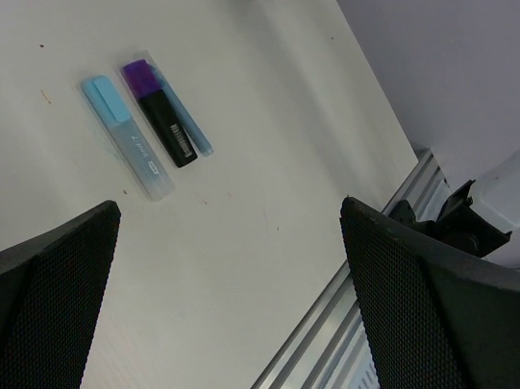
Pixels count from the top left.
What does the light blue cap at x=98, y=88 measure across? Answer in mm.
23
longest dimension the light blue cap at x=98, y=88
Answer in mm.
45
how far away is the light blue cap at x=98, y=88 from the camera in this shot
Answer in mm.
311
